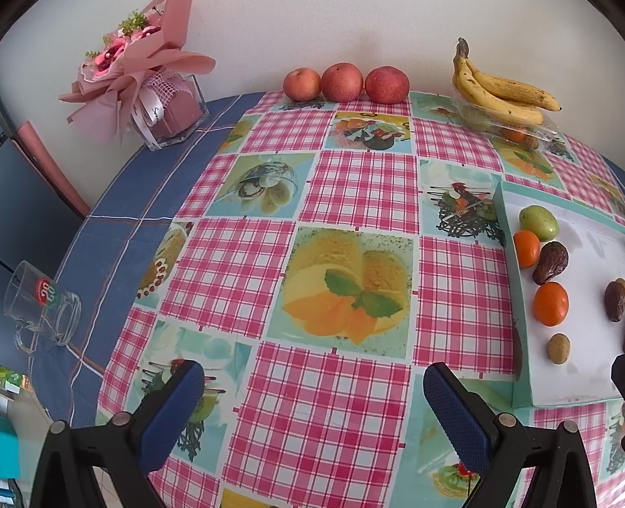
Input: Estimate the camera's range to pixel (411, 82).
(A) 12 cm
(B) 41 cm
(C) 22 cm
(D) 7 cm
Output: (B)
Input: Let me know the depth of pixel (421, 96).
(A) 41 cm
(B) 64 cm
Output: (A)
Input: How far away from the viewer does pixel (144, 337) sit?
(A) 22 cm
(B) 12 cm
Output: (A)
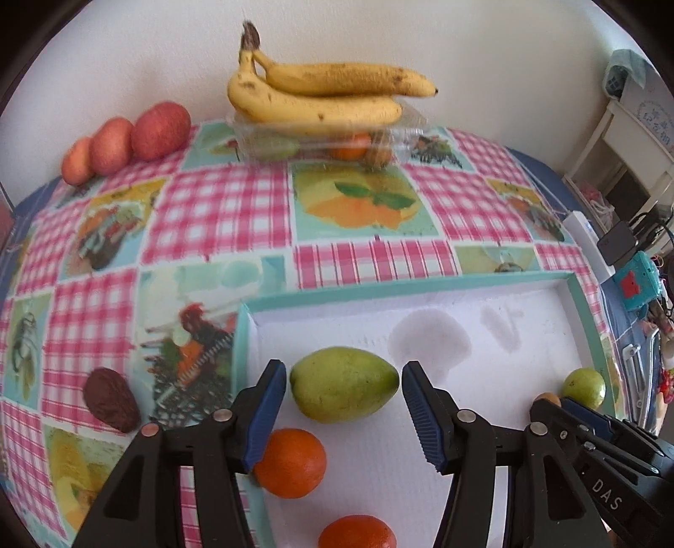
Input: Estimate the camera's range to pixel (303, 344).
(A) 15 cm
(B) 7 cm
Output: (A)
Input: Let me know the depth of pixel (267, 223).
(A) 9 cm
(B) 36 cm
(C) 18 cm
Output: (C)
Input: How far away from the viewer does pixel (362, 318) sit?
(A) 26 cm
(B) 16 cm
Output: (B)
